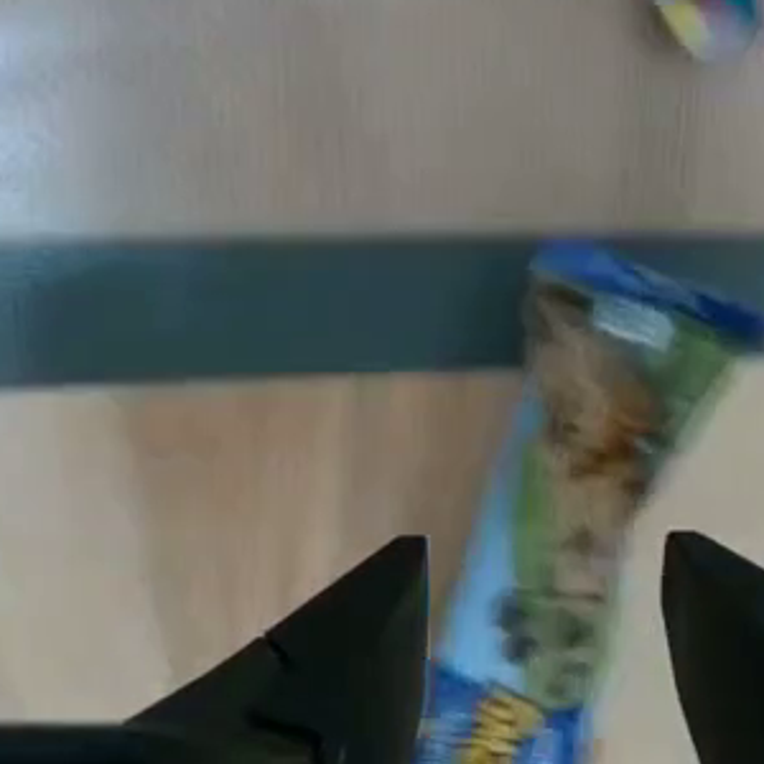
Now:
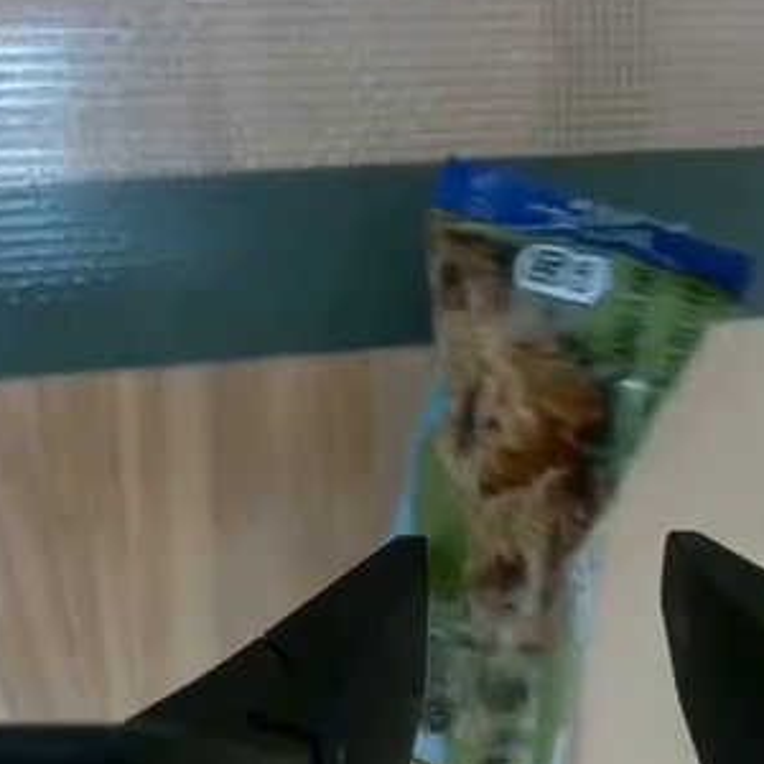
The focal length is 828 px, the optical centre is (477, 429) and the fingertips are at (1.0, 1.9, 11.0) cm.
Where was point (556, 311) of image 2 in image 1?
[625, 348]
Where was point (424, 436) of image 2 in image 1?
[522, 435]
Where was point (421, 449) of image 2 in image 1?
[521, 445]
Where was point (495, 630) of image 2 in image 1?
[572, 583]
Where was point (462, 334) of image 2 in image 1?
[553, 361]
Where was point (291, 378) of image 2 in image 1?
[413, 387]
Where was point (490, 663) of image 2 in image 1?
[565, 609]
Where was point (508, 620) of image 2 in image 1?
[582, 575]
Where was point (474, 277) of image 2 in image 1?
[564, 320]
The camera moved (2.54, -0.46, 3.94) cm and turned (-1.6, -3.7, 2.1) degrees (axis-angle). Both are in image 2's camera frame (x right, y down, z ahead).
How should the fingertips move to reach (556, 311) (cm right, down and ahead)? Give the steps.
Match in image 1: (625, 348)
Lens distortion: small
Without the rotation = (625, 348) rotated by (1.6, 3.7, -2.1) degrees = (678, 317)
Shift in x = 678 - 556 = 122 px
Pixels from centre = 678 - 477 = 201 px
Depth = (focal length * move right - pixels from centre * move ahead) / shift = (828 * 2.54 - 201 * 3.94) / 122 = (2103.12 - 791.94) / 122 = 1311.18 / 122 = 10.7 cm
Right of the camera = (x - centre x) * depth / focal length = (556 - 477) * 10.7 / 828 = 1.0 cm
Down from the camera = (y - centre y) * depth / focal length = (311 - 429) * 10.7 / 828 = -1.5 cm
From the fingertips = (right, down, depth) - fingertips = (1.0, -1.5, 10.7) - (1.0, 1.9, 11.0) = (0.0, -3.4, -0.3) cm
If I closed now, would that point be between the fingertips? no
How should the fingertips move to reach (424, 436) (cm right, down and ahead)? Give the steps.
Match in image 1: (522, 435)
Lens distortion: small
Without the rotation = (522, 435) rotated by (1.6, 3.7, -2.1) degrees = (576, 409)
Shift in x = 576 - 424 = 152 px
Pixels from centre = 576 - 477 = 99 px
Depth = (focal length * move right - pixels from centre * move ahead) / shift = (828 * 2.54 - 99 * 3.94) / 152 = (2103.12 - 390.06) / 152 = 1713.06 / 152 = 11.3 cm
Right of the camera = (x - centre x) * depth / focal length = (424 - 477) * 11.3 / 828 = -0.7 cm
Down from the camera = (y - centre y) * depth / focal length = (436 - 429) * 11.3 / 828 = 0.1 cm
From the fingertips = (right, down, depth) - fingertips = (-0.7, 0.1, 11.3) - (1.0, 1.9, 11.0) = (-1.7, -1.8, 0.3) cm
If I closed now, would that point be between the fingertips? maybe
